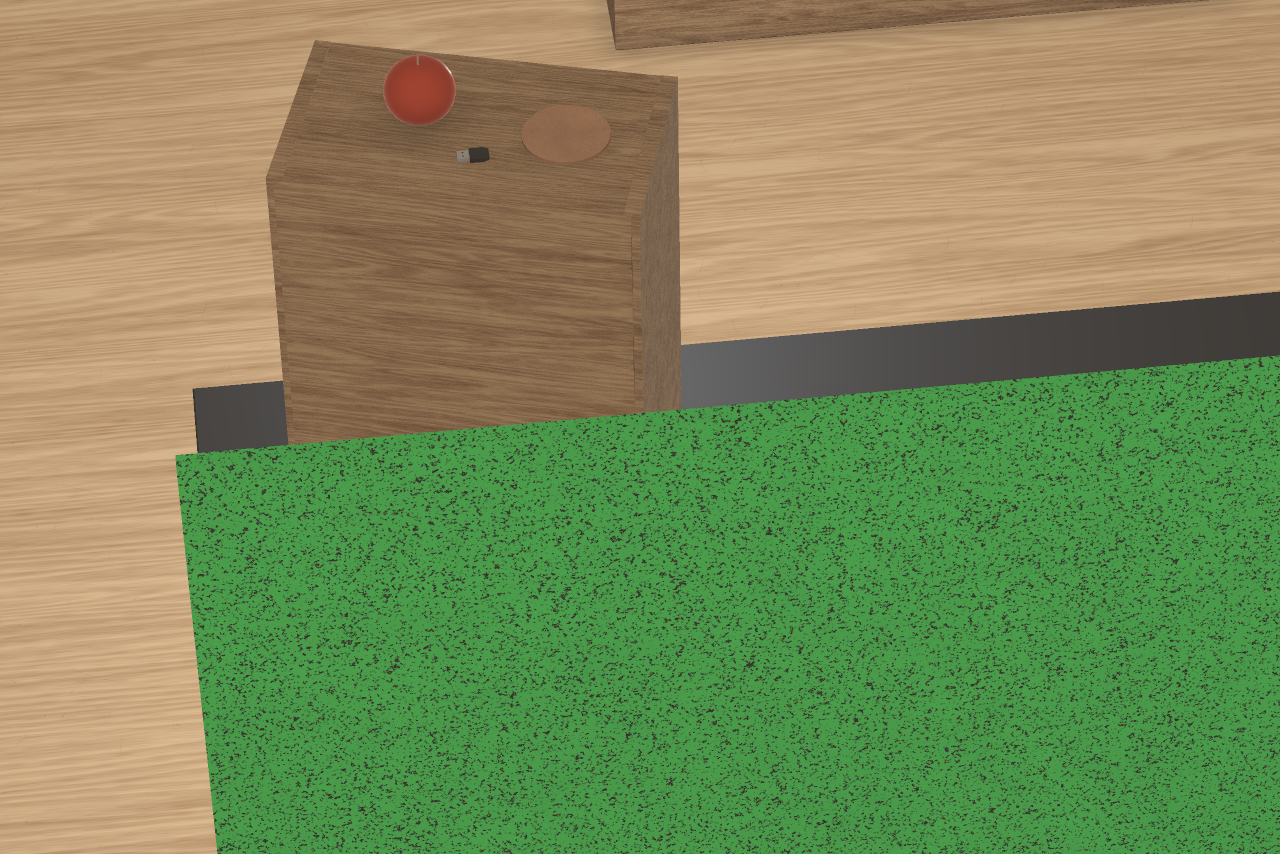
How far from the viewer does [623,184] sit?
4.882 meters

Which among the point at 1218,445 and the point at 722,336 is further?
the point at 722,336

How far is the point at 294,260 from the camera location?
4960mm

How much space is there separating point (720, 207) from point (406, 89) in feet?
6.294

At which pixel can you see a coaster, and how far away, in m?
[566,135], 4.932 m

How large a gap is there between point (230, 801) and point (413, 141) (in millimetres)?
687

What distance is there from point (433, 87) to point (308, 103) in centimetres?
14.6

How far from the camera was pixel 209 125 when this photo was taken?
22.761 feet

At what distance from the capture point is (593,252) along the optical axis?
4882 millimetres

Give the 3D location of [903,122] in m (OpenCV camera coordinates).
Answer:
(0.365, -0.422, 6.921)

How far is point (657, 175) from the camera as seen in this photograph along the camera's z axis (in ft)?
16.191

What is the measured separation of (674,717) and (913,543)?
31.9cm

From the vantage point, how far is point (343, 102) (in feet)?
16.339

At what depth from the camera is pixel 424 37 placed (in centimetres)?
707.3

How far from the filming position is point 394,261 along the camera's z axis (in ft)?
16.197

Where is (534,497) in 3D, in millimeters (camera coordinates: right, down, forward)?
(-101, 67, 4771)

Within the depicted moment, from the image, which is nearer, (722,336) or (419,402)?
(419,402)

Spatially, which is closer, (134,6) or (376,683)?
(376,683)
